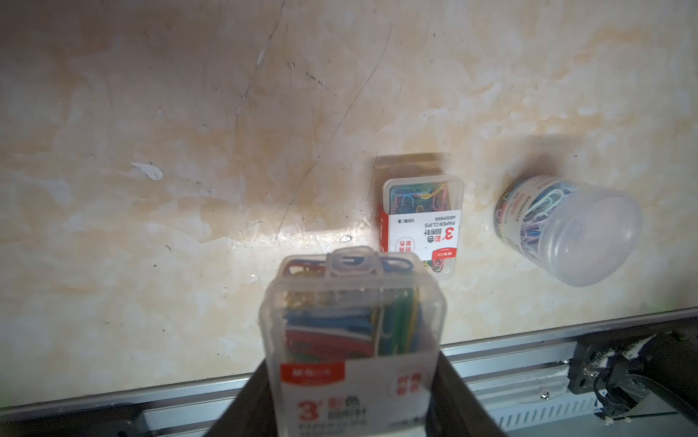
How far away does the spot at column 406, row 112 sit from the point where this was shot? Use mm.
158

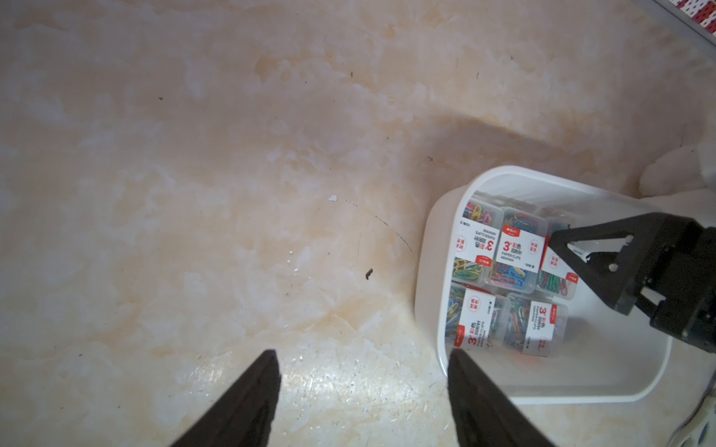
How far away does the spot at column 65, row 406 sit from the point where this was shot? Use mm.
172

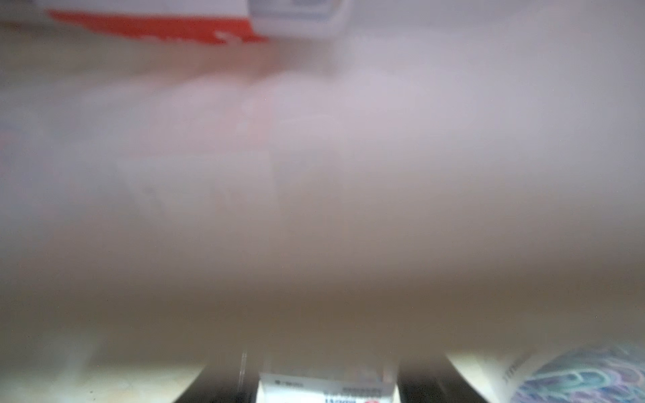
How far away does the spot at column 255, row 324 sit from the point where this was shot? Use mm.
90

